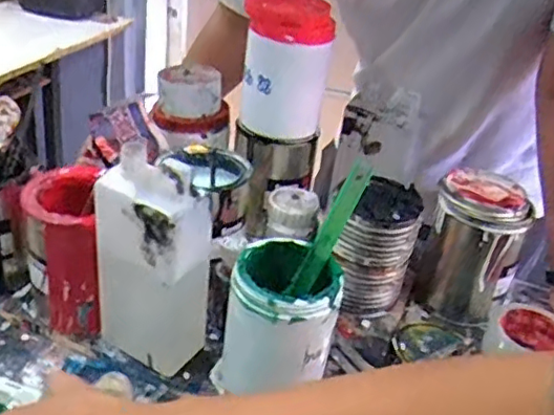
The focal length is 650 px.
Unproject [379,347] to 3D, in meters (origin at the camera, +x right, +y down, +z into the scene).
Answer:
(0.113, 0.155, 0.720)

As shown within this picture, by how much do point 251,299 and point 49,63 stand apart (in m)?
1.507

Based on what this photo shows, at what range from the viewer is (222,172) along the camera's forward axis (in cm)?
77.7

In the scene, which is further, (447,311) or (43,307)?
(447,311)

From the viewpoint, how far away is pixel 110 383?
42.7 cm

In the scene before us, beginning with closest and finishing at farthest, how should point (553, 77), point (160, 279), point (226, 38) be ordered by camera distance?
point (160, 279), point (553, 77), point (226, 38)

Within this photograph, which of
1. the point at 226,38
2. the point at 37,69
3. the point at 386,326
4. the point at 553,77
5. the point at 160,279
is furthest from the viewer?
the point at 37,69

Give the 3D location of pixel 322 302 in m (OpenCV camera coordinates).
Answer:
(0.039, 0.081, 0.552)

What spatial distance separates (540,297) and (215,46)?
1.919ft

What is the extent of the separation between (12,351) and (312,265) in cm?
32.9

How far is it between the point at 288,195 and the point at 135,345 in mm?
260

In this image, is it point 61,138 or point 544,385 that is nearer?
point 544,385

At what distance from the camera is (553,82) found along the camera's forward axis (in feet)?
2.747

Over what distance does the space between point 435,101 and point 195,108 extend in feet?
1.292

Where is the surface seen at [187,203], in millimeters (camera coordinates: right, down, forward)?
(-77, -3, 558)

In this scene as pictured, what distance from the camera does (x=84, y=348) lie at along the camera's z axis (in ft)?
2.217

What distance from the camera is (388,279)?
2.432 ft

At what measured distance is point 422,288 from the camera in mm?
864

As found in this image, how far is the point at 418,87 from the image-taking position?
970 mm

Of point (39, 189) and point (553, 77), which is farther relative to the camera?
point (553, 77)

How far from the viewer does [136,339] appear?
64.3cm

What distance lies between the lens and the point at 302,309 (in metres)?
0.552

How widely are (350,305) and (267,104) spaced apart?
0.863 ft
